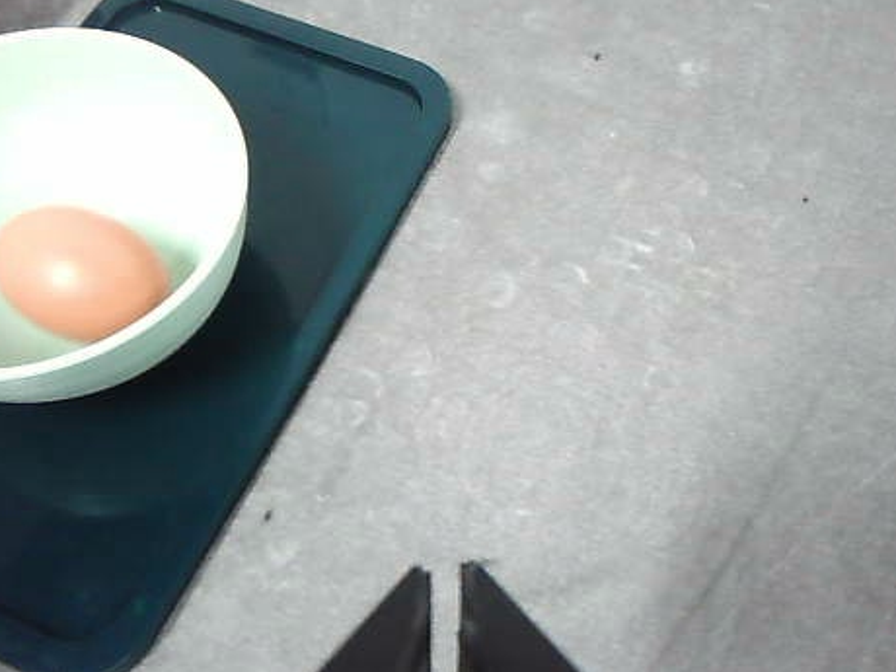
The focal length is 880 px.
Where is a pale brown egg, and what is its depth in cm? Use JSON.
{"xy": [73, 269], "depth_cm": 28.7}
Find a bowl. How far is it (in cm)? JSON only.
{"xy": [86, 117], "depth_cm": 31.9}
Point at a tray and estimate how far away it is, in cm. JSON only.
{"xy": [43, 532], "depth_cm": 28.4}
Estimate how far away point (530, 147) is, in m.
0.359
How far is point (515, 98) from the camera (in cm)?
37.0
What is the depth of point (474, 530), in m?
0.288
